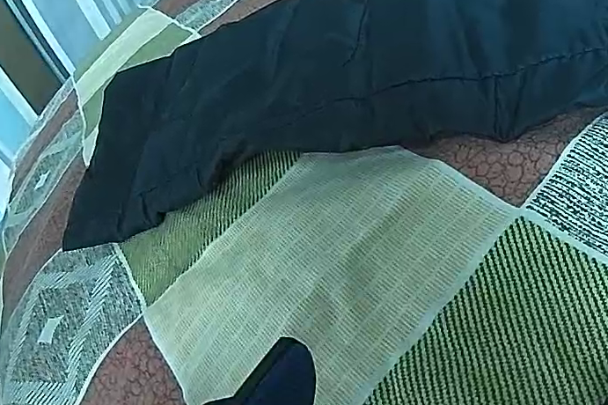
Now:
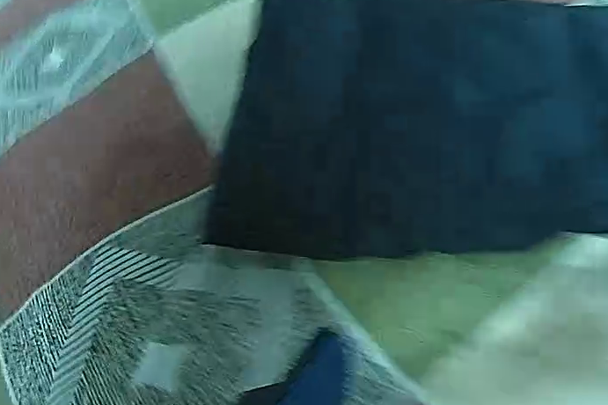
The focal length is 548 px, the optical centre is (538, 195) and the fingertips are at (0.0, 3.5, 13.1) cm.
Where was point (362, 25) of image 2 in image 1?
[168, 75]
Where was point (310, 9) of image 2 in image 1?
[141, 75]
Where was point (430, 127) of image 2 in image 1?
[184, 128]
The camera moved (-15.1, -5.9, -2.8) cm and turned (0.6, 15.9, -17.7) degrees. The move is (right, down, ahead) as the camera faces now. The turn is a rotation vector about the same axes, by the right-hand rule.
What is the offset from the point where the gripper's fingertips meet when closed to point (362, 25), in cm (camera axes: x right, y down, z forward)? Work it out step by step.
In image 1: (168, 75)
Lens distortion: too large to triangulate
Depth ≈ 20.3 cm
Right of the camera ≈ -7.0 cm
Down from the camera ≈ -6.7 cm
Offset = (right, down, depth) - fingertips = (-7.0, -6.7, 20.3) - (0.0, 3.5, 13.1) = (-7.0, -10.2, 7.2) cm
Between the fingers? no
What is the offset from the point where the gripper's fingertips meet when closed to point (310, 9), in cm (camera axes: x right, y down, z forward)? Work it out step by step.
In image 1: (141, 75)
Lens distortion: too large to triangulate
Depth ≈ 20.2 cm
Right of the camera ≈ -9.4 cm
Down from the camera ≈ -7.6 cm
Offset = (right, down, depth) - fingertips = (-9.4, -7.6, 20.2) - (0.0, 3.5, 13.1) = (-9.4, -11.1, 7.1) cm
Between the fingers? no
